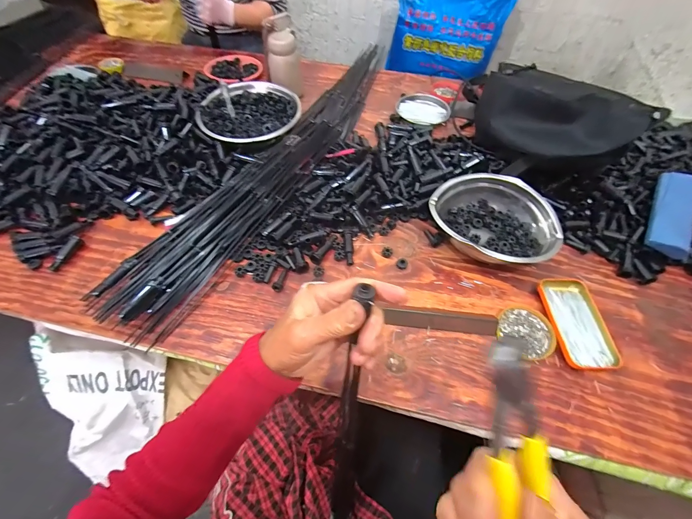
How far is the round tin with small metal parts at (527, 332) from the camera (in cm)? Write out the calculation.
Edge pixels: (496, 335), (555, 335)
Actual size ≈ 9.0 cm
Apparent size = 555 − 496 = 59 px
Focal length ≈ 310 px
Depth = focal length × actual size / apparent size = 310 × 9.0 / 59 = 47.3 cm
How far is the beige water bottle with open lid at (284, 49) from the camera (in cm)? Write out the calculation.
Edge pixels: (285, 12), (298, 96)
Actual size ≈ 21.9 cm
Apparent size = √((298 − 285)² + (96 − 12)²) = 85 px
Depth = focal length × actual size / apparent size = 310 × 21.9 / 85 = 79.9 cm
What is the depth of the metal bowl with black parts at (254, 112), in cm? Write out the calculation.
Edge pixels: (195, 112), (301, 112)
Actual size ≈ 24.1 cm
Apparent size = 301 − 195 = 106 px
Depth = focal length × actual size / apparent size = 310 × 24.1 / 106 = 70.5 cm
